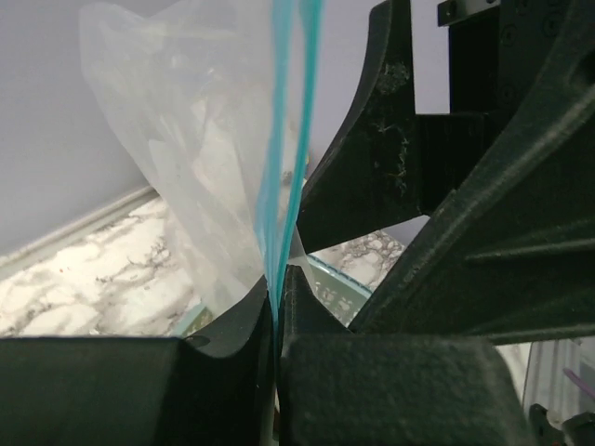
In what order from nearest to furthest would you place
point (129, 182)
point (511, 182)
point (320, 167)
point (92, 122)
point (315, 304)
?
point (511, 182)
point (315, 304)
point (320, 167)
point (92, 122)
point (129, 182)

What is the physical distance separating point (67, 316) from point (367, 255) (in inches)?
19.89

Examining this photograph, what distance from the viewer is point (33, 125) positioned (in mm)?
445

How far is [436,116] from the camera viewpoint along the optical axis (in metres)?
0.163

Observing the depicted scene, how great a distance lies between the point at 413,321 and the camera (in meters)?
0.086

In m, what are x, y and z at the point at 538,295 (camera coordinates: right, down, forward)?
(0.061, 0.017, 0.092)

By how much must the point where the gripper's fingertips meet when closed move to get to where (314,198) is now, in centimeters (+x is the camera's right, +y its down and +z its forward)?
(1.3, -3.2, 1.2)

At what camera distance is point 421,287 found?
0.084 metres

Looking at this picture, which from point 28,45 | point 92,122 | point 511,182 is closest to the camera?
point 511,182

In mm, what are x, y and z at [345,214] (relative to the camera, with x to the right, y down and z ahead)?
(20, -6, 168)

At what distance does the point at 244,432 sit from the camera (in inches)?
2.48

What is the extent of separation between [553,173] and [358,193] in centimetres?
9.3

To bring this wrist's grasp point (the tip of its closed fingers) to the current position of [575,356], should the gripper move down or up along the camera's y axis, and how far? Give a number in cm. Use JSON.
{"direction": "down", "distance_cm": 22.6}

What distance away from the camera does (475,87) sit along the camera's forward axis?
0.154 meters

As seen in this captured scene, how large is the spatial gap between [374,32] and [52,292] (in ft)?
1.737

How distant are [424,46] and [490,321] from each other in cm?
62.6

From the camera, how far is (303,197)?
162 mm

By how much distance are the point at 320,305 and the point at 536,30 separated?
0.110 metres

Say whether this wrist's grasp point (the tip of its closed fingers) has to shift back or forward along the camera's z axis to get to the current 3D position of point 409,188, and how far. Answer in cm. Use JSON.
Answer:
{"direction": "forward", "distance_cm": 2.7}

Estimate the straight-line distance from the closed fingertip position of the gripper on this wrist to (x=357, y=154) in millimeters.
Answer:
62

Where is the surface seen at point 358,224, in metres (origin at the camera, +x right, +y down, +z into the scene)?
(0.027, -0.002, 0.171)

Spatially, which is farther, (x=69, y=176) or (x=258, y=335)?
(x=69, y=176)

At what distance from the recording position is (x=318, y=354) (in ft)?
0.107

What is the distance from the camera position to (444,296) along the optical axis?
0.086 meters

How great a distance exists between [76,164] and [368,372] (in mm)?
609

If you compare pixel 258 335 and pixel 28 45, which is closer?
pixel 258 335

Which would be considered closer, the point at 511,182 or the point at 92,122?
the point at 511,182
